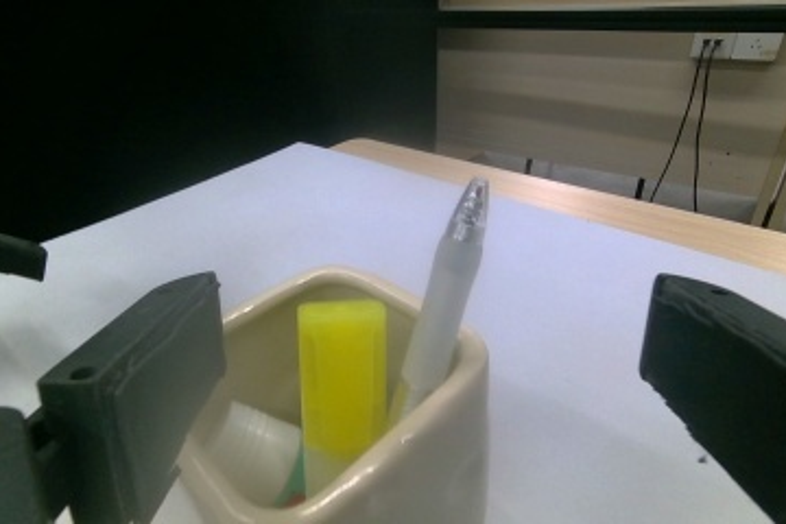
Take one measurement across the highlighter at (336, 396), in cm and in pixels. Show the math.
Real size ≈ 2.3 cm
Edge pixels: (303, 398), (386, 395)
Size in pixels = sqrt((386 - 303)^2 + (398 - 395)^2) = 83 px
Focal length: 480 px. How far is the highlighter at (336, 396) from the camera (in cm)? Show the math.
Depth = focal length * real size / size in pixels = 480 * 2.3 / 83 = 13.3 cm
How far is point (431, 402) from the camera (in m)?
0.115
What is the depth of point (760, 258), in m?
0.360
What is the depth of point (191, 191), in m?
0.532
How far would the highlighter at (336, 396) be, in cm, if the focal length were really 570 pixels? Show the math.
Depth = focal length * real size / size in pixels = 570 * 2.3 / 83 = 15.8 cm
